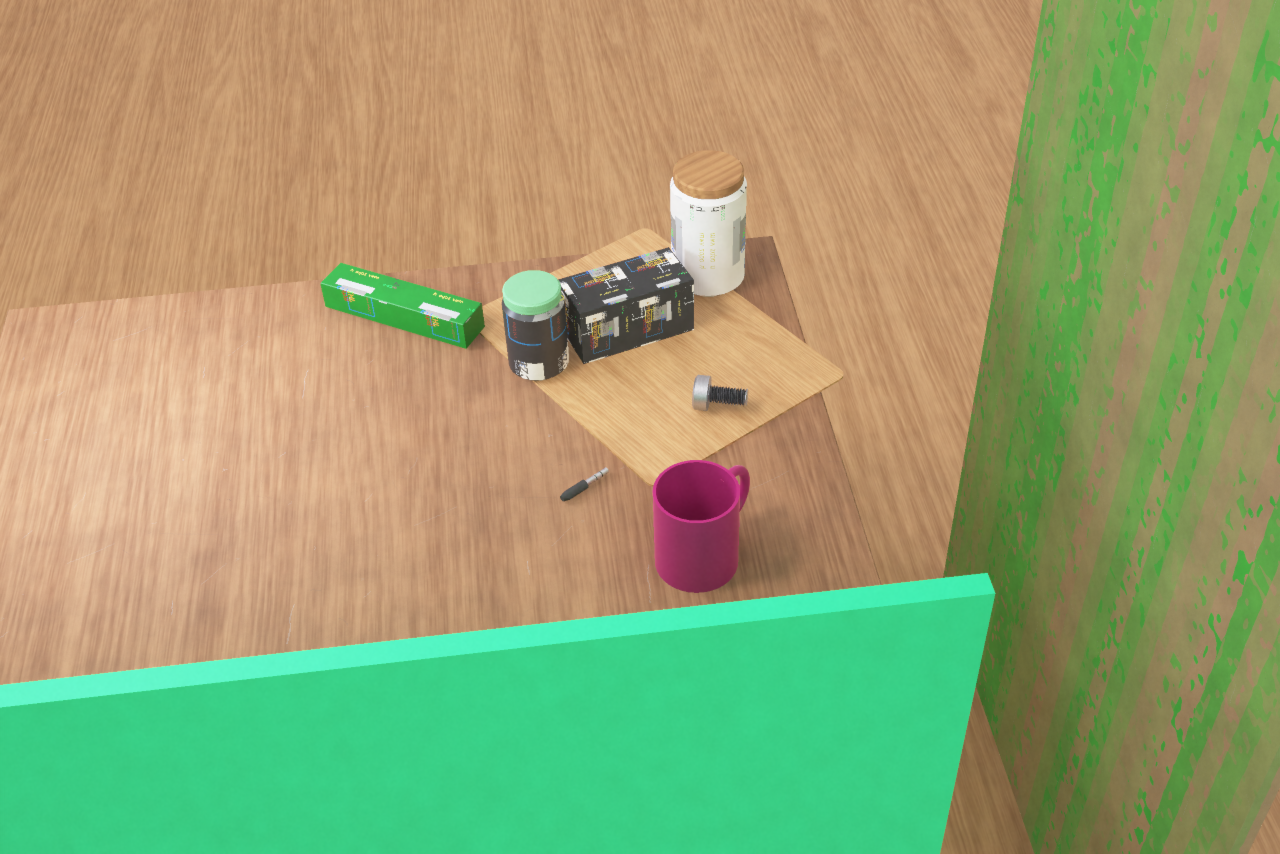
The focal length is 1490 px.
**Question:** Can you tell if the mug seen at x=702, y=542 is more than 0.8 m away from the camera? Return a boolean.
**Answer:** true

**Question:** Can you tell if the jar seen at x=535, y=325 is more than 3 m away from the camera? Return a boolean.
**Answer:** false

**Question:** Can you tell if the spot at pixel x=1203, y=222 is more than 0.54 m away from the camera? Return a boolean.
**Answer:** true

